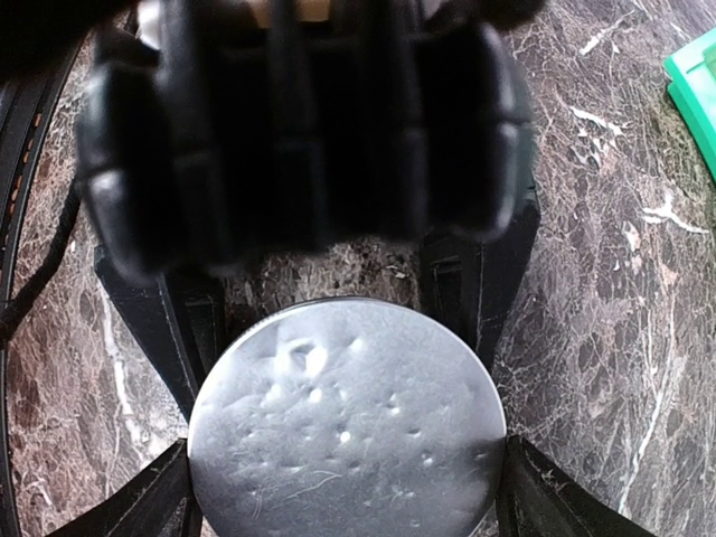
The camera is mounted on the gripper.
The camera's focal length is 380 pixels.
- hand-frame displacement to the lid seen at (x=347, y=431): 0 millimetres left, 17 millimetres up and 2 millimetres back
